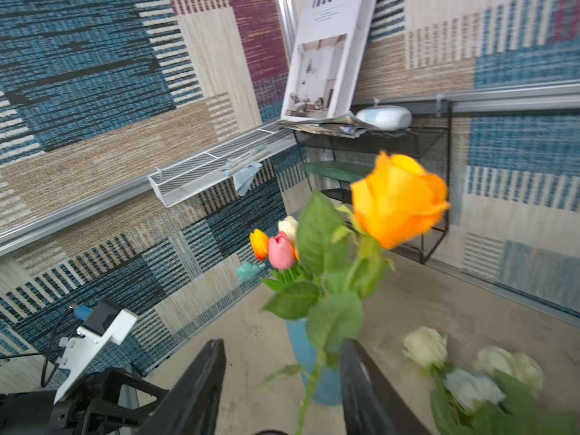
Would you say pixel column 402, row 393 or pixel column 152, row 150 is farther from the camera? I'd go with pixel column 152, row 150.
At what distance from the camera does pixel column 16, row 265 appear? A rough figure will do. Pixel column 16, row 265 sits about 18 inches away.
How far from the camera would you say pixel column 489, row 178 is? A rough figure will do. About 20 inches.
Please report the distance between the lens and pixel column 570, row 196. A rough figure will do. Close to 17 inches.
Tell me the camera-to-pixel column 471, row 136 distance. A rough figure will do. The depth is 19 inches.
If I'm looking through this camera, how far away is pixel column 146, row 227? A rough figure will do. It's 23 inches away.
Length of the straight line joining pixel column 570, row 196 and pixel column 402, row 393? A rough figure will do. Looks like 17 inches.
